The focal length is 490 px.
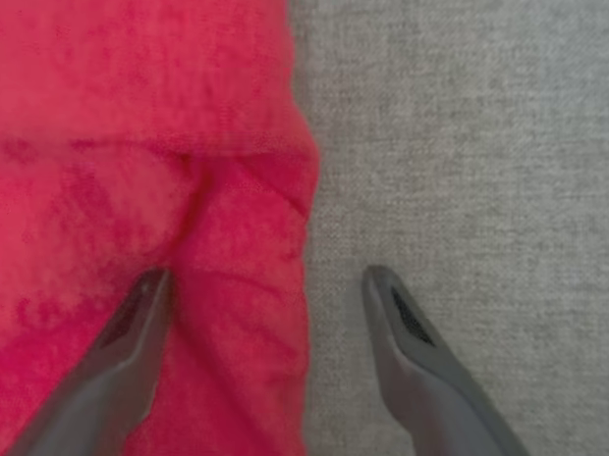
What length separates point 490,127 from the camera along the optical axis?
10.0cm

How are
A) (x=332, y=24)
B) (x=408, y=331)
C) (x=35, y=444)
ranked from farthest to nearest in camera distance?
(x=332, y=24)
(x=408, y=331)
(x=35, y=444)

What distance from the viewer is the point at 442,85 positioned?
102 millimetres

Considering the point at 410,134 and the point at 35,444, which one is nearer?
the point at 35,444

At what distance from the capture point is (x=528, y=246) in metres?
0.097

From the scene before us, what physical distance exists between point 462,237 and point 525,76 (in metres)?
0.034

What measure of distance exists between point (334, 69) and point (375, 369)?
0.213 feet

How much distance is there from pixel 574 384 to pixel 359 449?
0.045 metres

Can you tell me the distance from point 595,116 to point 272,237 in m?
0.068

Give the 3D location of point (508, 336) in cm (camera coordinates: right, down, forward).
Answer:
(4.1, 2.2, 9.6)

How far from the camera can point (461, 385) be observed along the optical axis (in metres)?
0.075

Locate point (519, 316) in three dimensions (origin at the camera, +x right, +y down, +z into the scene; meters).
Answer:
(0.043, 0.018, 0.096)

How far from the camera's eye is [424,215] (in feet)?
0.331

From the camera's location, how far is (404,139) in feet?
0.337

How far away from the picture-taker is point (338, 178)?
0.341 ft

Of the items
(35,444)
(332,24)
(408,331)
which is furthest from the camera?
(332,24)

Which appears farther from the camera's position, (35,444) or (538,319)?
(538,319)

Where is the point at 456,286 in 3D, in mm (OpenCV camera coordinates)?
(31, 12, 99)

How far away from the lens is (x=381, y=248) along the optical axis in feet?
0.335

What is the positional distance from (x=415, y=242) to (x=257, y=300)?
0.115ft

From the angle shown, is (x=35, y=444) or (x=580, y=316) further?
(x=580, y=316)

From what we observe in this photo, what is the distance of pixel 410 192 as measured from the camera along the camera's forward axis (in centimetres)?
10.2
